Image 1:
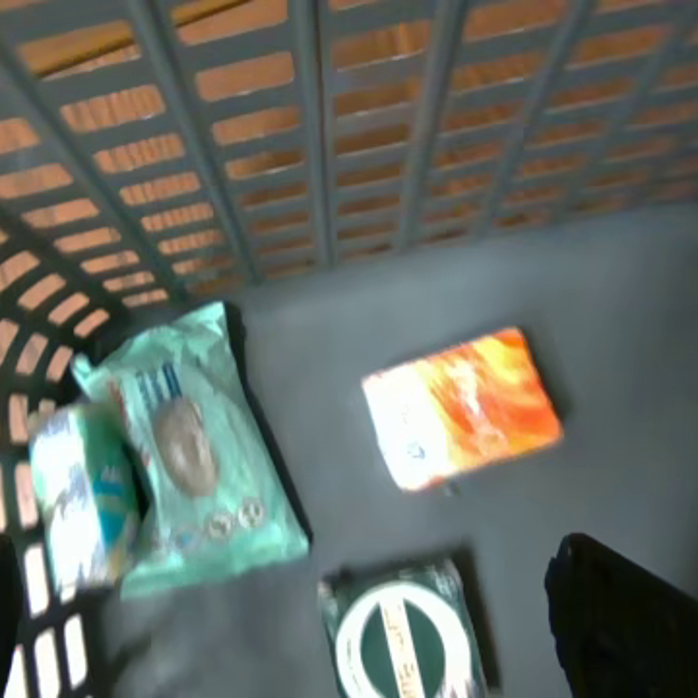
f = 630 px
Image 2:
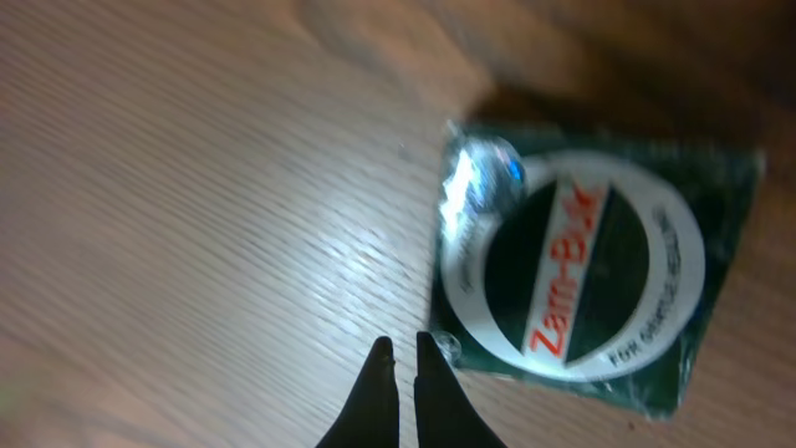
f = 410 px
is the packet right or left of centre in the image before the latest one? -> left
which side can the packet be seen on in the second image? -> right
